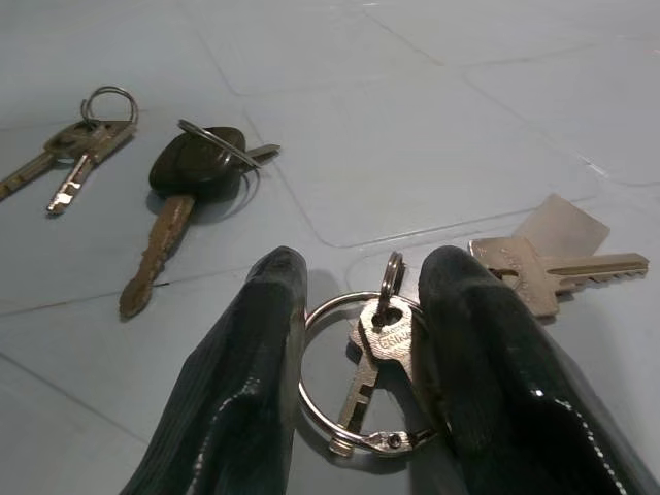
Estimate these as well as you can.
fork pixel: no fork in view
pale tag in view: yes
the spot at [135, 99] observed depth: 19 cm
